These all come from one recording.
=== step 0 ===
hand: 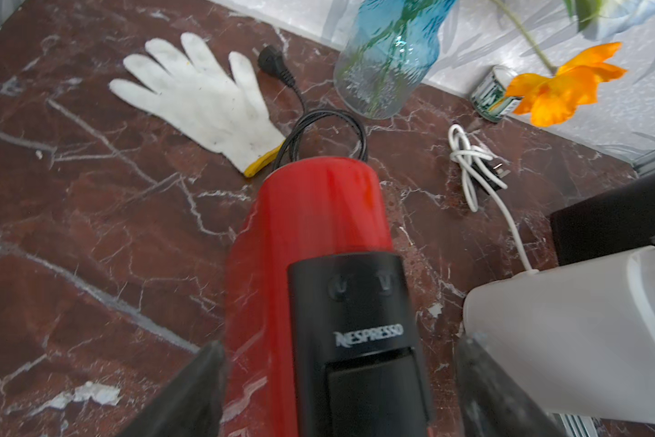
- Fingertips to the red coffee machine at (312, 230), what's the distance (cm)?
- 7 cm
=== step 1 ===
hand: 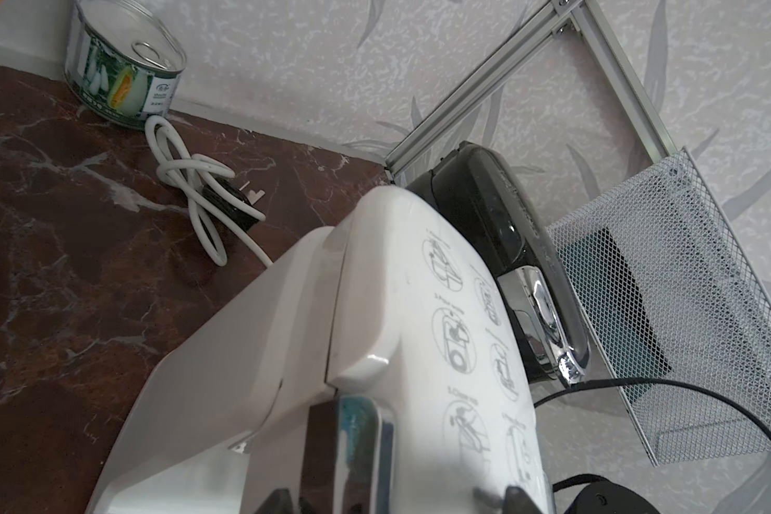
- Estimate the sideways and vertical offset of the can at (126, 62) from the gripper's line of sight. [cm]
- 21 cm to the left, 12 cm up
